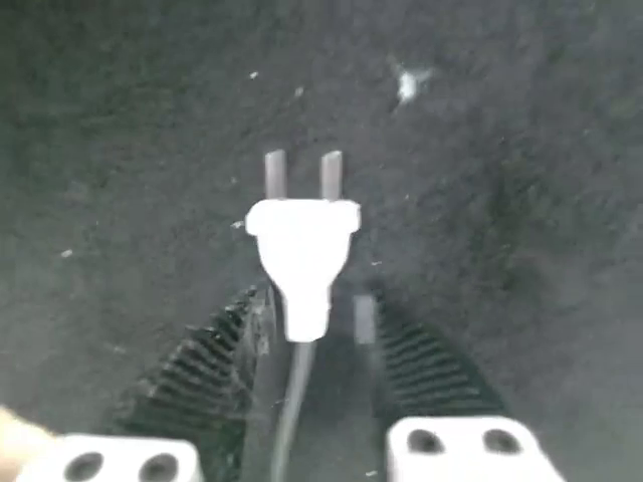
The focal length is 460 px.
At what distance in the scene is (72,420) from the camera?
0.131 meters

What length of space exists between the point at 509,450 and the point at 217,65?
94mm

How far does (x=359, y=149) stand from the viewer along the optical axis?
110 mm

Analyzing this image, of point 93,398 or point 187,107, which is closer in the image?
point 187,107

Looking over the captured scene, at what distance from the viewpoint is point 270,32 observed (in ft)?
0.321

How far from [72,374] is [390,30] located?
0.120 m

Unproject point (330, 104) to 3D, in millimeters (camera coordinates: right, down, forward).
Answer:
(3, -30, 105)

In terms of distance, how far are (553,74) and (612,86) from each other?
0.017 metres

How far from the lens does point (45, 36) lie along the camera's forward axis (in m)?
0.093

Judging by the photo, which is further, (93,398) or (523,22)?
(93,398)

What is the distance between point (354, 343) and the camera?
13.3cm

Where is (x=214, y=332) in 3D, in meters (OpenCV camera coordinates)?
(-0.023, 0.022, 0.102)

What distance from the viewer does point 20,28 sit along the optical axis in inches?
3.62

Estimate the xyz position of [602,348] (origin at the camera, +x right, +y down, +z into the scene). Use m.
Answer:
(0.091, 0.037, 0.146)

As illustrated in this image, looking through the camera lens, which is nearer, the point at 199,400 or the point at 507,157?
the point at 199,400

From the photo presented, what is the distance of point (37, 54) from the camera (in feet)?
0.309

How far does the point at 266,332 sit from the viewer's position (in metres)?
0.119

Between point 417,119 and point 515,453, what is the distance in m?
0.072

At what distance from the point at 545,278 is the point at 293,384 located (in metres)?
0.079

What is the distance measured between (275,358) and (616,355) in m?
0.110

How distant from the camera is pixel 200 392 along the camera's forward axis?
3.47 inches
